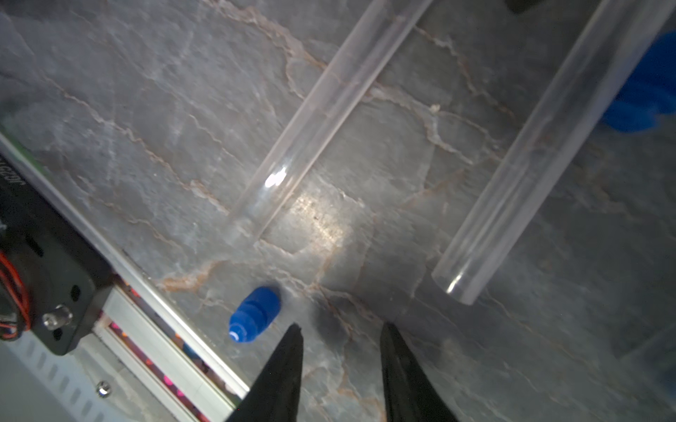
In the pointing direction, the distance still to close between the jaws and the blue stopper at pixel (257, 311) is 0.008 metres.
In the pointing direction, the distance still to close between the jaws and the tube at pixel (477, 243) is 0.009 metres.
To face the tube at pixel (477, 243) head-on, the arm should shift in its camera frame up.
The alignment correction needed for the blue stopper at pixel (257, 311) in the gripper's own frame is 0.035 metres to the left and 0.006 metres up.
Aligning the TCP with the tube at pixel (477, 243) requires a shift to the right.
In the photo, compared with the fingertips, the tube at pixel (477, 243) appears higher.
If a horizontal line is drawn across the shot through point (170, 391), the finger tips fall above it.
